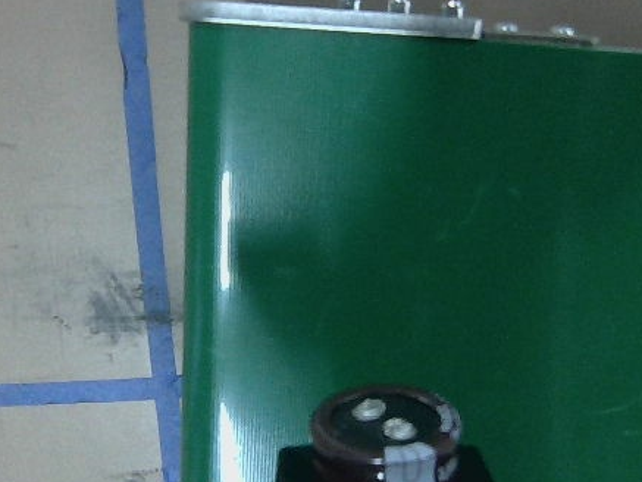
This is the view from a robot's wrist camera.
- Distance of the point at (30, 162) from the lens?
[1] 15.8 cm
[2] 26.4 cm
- 2
